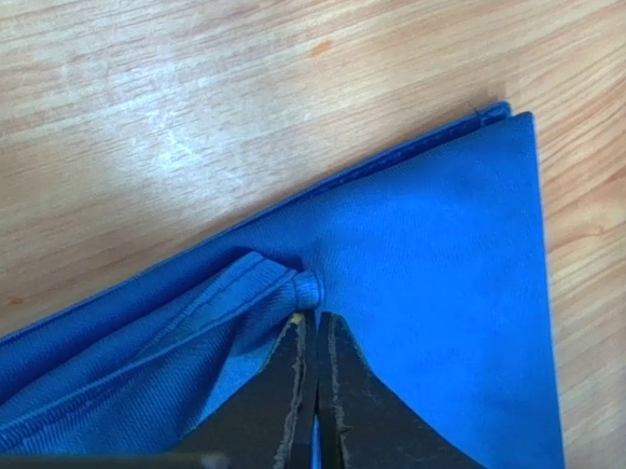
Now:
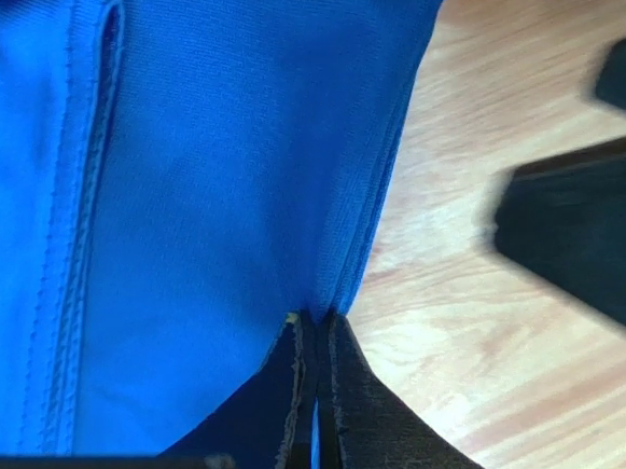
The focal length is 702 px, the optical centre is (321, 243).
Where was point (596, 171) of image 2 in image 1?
moved
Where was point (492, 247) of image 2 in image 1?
moved
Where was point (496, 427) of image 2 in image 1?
out of view
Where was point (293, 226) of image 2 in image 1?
out of view
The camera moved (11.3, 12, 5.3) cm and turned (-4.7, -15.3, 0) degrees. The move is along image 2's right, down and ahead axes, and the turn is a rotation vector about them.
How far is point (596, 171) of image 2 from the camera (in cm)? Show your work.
In image 1: it moved, so can't triangulate
Depth ~ 8.3 cm
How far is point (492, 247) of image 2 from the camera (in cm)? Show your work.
In image 1: it moved, so can't triangulate
Depth ~ 9.4 cm
